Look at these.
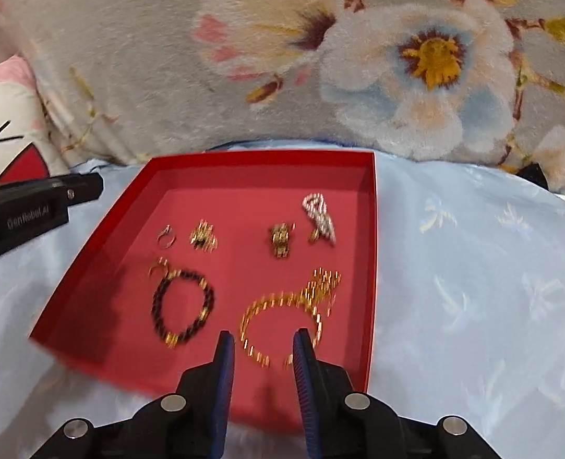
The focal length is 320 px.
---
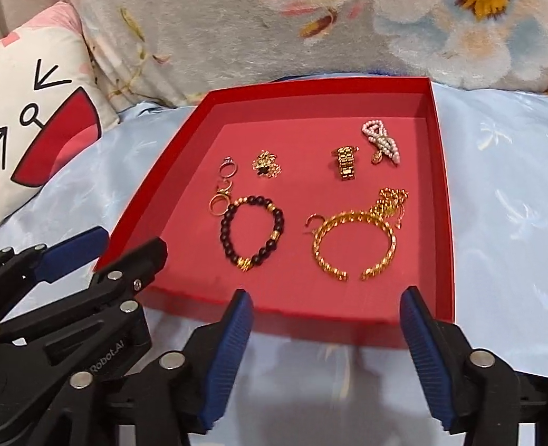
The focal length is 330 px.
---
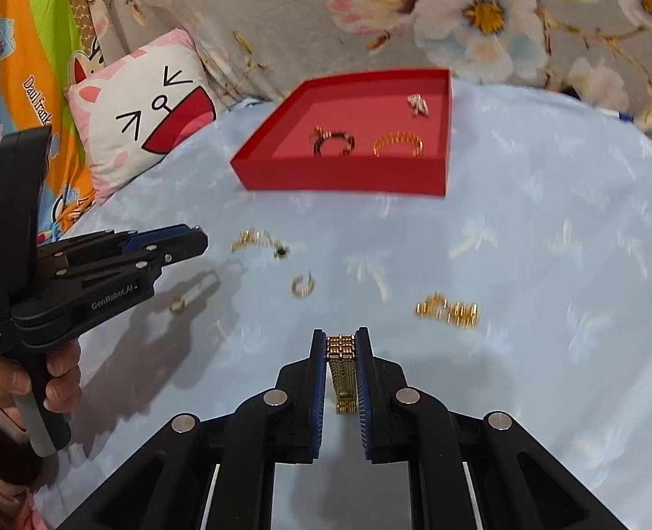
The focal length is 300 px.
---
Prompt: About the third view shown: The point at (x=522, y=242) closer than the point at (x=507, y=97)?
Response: yes

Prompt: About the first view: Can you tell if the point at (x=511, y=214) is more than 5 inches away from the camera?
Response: yes

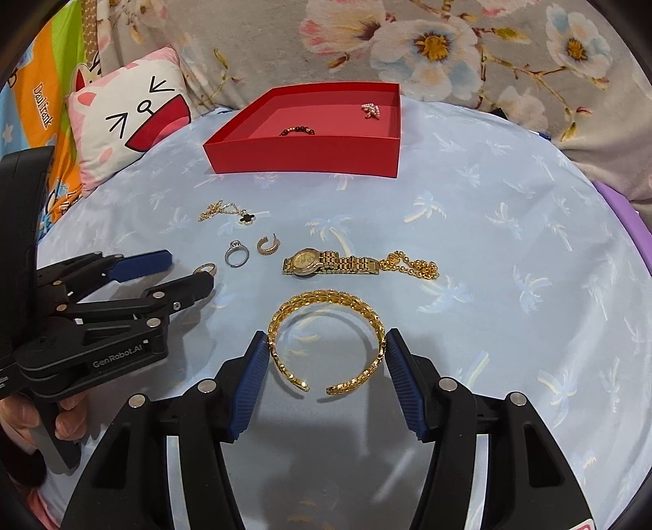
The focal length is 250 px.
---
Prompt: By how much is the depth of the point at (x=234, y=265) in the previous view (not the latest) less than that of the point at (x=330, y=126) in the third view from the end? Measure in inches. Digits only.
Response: 2.2

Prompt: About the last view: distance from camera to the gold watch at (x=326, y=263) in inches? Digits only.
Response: 6.8

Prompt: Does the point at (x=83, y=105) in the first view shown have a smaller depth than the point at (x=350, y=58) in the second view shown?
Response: no

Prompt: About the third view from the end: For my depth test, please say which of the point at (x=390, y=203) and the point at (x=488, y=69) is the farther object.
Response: point at (x=488, y=69)

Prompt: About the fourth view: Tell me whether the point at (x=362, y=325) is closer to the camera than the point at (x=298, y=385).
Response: no

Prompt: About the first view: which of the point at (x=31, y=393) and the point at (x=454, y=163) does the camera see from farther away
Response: point at (x=454, y=163)

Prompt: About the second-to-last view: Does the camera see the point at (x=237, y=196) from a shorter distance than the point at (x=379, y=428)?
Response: no

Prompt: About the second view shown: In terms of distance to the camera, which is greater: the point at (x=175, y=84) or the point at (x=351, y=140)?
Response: point at (x=175, y=84)

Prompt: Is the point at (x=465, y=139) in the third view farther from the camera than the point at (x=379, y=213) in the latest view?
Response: yes

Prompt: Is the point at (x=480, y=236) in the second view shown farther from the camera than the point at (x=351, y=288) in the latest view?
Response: yes

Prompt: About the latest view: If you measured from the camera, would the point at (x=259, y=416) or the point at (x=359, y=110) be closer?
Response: point at (x=259, y=416)

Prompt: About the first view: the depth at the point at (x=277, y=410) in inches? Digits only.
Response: 7.2

